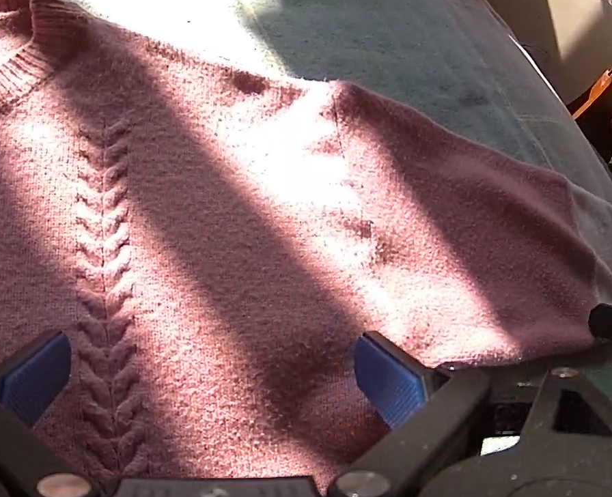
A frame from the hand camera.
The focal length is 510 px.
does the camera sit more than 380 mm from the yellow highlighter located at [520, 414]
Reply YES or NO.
not visible
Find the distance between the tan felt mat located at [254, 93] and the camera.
not in the image
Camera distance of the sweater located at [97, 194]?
approx. 191 mm
